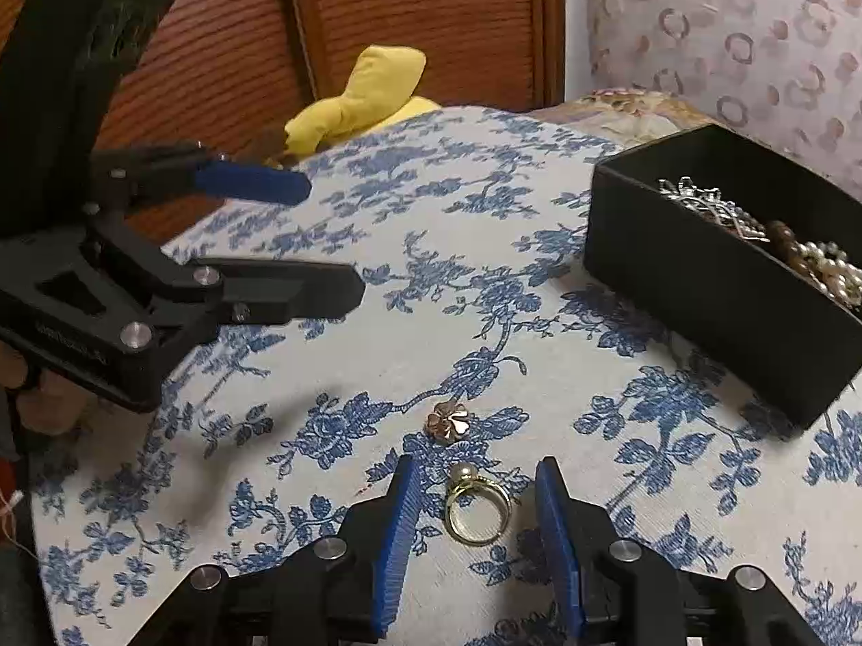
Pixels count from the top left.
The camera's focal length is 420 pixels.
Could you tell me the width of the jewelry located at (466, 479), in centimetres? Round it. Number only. 2
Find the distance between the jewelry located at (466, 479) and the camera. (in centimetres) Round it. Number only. 13
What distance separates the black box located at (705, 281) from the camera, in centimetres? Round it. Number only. 14
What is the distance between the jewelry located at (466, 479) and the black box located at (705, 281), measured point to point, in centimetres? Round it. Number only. 11
